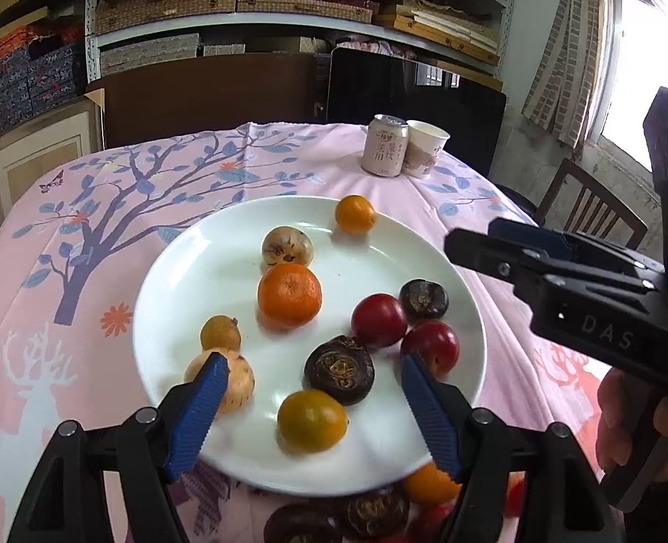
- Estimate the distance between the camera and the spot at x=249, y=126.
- roughly 20.7 in
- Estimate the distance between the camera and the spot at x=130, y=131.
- roughly 32.0 in
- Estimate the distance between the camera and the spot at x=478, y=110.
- roughly 46.1 in
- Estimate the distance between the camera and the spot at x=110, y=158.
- roughly 15.2 in
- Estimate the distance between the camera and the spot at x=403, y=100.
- roughly 41.3 in
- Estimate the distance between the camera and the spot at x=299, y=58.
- roughly 35.6 in
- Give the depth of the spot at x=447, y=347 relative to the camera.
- roughly 7.0 in
